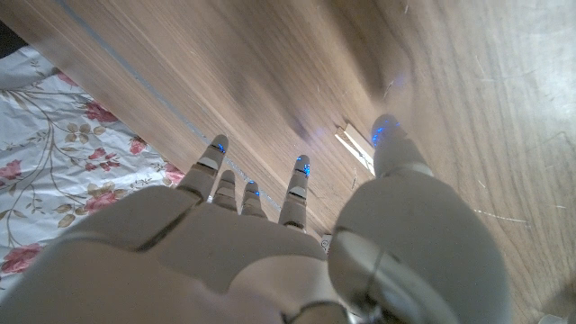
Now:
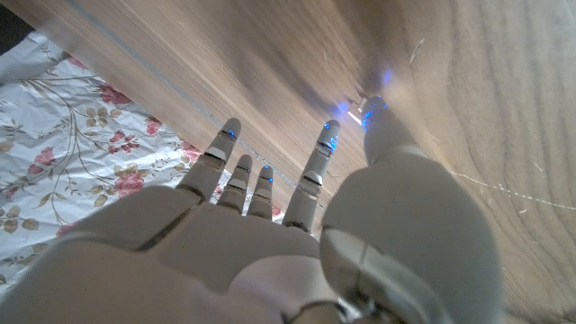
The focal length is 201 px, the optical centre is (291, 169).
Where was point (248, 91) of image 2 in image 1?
[247, 114]
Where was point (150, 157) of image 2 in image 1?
[130, 177]
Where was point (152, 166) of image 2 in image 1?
[130, 187]
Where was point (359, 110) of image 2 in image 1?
[345, 133]
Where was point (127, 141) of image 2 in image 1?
[107, 159]
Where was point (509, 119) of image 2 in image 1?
[457, 144]
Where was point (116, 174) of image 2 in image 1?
[89, 192]
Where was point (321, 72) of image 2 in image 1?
[314, 101]
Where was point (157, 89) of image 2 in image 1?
[152, 109]
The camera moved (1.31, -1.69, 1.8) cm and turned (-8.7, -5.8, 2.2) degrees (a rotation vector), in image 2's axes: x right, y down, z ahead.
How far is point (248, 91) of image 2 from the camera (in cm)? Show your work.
Same point in image 1: (247, 114)
Lens distortion: small, but non-square pixels can throw off triangulation
Depth ≈ 20.6 cm
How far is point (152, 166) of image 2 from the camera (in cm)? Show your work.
Same point in image 1: (130, 187)
Lens distortion: small
With the camera's turn undone = (130, 187) rotated by (8.7, 5.8, -2.2) degrees = (162, 162)
Shift in x = 162 - 152 = 10 px
Pixels from centre = 162 - 291 = -129 px
Depth = (focal length * move right - pixels from centre * move ahead) / shift = (201 * 1.31 - (-129) * 1.8) / 10 = (263.31 - (-232.2)) / 10 = 495.51 / 10 = 49.6 cm
